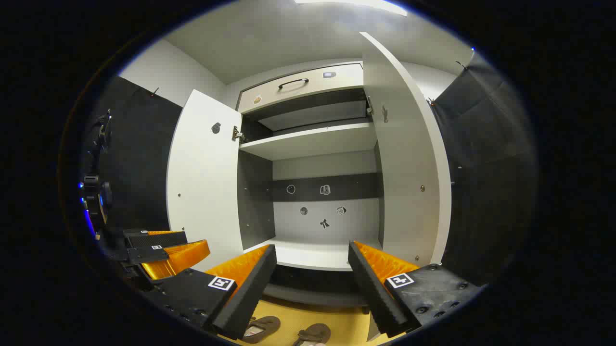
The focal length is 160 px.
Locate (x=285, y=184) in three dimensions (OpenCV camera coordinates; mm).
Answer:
(-113, 39, 732)

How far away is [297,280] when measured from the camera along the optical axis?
20.68 inches

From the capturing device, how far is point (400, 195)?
229mm

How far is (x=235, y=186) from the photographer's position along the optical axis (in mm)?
500

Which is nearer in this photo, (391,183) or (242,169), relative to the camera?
(391,183)

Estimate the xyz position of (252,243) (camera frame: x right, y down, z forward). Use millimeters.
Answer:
(-230, 313, 547)

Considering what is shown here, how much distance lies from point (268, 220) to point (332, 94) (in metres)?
0.666

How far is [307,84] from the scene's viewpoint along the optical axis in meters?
0.472

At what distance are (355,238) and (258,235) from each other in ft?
1.387

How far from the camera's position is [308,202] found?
687mm

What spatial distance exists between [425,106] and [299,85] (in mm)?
507

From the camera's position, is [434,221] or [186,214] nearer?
[434,221]

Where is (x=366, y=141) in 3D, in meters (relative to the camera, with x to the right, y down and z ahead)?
(0.216, -0.151, 0.528)

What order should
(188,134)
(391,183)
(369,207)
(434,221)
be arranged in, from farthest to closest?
1. (369,207)
2. (188,134)
3. (391,183)
4. (434,221)

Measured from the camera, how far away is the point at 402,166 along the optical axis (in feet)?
0.692

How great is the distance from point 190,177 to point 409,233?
19.96 inches

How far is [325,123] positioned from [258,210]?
1.838ft

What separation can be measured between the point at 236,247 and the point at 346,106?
74.3cm

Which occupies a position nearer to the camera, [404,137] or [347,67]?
[404,137]

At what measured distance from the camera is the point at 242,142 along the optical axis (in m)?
0.557

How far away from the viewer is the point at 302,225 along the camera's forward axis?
68.1cm

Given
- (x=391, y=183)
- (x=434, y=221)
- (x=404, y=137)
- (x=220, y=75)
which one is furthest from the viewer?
(x=220, y=75)

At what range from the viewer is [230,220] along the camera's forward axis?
450mm
